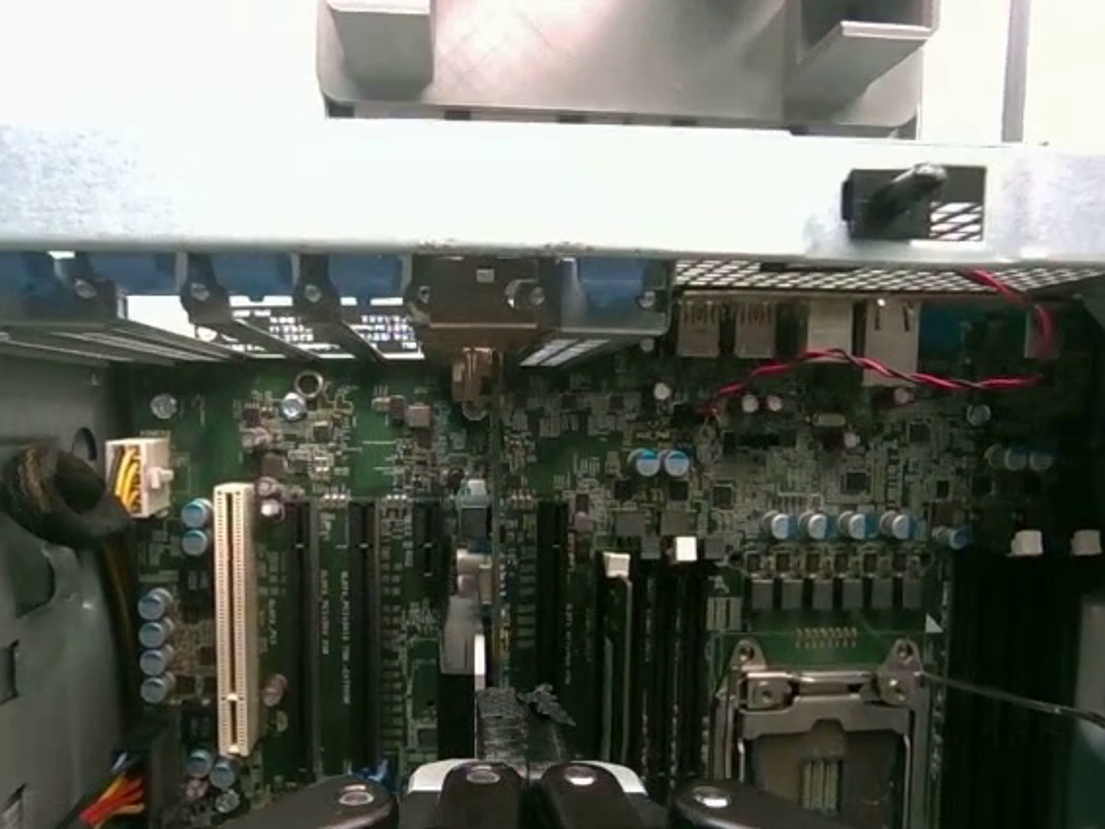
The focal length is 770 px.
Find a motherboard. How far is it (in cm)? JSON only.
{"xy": [687, 540], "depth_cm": 23.8}
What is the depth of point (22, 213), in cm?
9.6
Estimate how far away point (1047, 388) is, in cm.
25.8
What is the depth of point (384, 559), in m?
0.25
